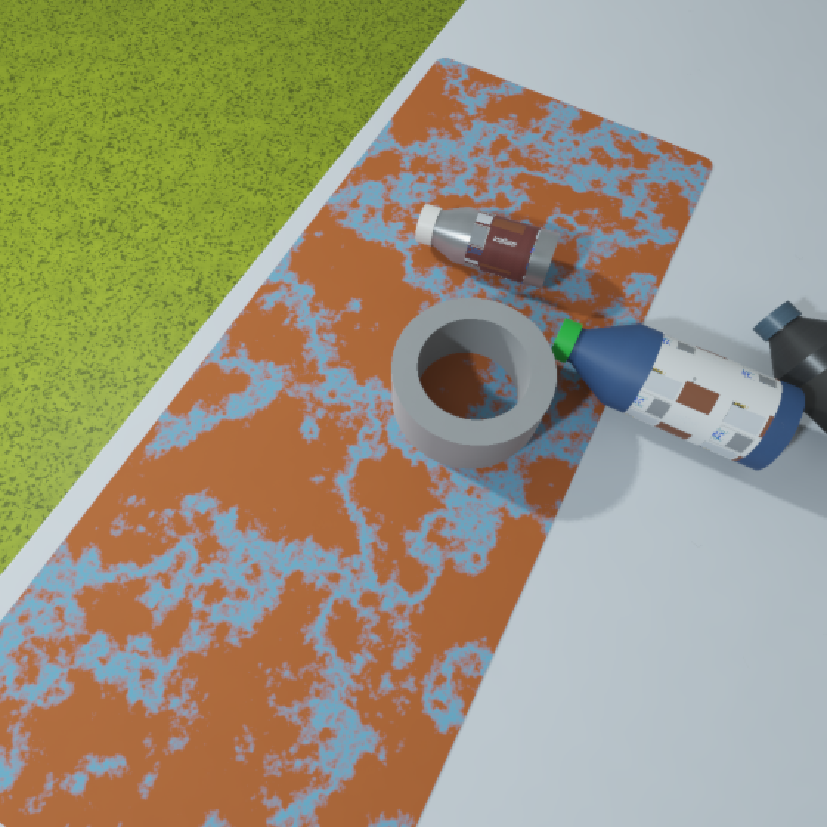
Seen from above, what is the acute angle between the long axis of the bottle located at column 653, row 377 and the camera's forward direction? Approx. 67°.
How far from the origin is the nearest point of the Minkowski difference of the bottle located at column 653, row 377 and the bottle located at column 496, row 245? Approx. 41mm.
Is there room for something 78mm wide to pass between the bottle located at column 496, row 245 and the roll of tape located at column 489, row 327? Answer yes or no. No.
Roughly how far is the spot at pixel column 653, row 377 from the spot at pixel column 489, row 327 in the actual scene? Approx. 113mm.
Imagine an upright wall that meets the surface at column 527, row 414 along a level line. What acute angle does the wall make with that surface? Approx. 89°.
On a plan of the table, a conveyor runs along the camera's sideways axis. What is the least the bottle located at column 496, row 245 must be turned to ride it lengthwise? Approx. 20°.
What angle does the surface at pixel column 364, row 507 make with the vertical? Approx. 90°.
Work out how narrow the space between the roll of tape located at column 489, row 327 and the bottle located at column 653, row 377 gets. Approx. 5mm.
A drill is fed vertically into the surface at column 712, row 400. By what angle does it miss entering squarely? Approx. 32°.
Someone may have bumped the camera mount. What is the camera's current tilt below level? Approx. 67°.
